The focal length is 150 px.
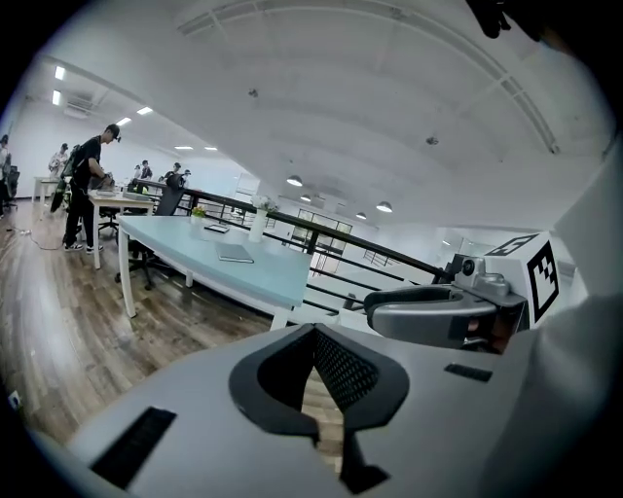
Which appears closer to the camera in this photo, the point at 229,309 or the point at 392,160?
the point at 229,309

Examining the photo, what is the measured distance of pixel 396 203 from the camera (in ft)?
13.555

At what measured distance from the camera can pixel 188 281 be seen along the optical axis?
1.305 metres

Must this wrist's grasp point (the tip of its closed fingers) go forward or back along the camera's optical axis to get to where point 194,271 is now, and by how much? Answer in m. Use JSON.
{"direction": "forward", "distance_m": 0.365}

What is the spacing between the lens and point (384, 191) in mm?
4081

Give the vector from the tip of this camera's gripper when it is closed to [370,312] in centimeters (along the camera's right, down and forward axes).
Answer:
(4.2, -0.1, 0.2)

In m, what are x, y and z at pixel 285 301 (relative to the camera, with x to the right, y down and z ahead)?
(-0.080, 0.165, 0.459)

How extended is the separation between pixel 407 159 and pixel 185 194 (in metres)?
4.278

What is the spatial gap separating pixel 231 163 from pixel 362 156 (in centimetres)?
398.7

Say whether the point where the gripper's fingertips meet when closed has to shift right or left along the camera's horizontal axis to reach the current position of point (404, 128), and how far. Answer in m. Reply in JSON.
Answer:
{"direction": "right", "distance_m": 1.838}

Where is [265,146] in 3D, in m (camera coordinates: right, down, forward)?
(-1.318, -3.051, 3.688)

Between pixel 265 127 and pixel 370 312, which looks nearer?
pixel 370 312

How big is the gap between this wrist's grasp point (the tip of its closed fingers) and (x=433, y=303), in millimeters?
92

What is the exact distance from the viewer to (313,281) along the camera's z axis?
159.4 cm

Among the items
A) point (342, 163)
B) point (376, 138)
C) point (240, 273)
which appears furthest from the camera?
point (342, 163)

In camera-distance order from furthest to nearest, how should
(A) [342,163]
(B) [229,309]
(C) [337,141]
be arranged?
(A) [342,163] > (C) [337,141] > (B) [229,309]

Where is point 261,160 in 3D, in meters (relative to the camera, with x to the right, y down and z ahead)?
(-1.498, -2.742, 3.983)

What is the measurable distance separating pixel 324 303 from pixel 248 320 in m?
0.795

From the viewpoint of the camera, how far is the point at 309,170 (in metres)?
4.332

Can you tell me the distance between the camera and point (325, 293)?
155.3cm

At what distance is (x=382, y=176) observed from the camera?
149.00 inches

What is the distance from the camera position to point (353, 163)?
3.771m

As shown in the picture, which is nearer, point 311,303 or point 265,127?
point 311,303

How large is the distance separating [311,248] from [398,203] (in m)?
4.171

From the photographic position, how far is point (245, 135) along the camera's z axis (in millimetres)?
2909

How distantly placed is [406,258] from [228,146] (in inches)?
159.96

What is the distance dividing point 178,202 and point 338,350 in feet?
5.955
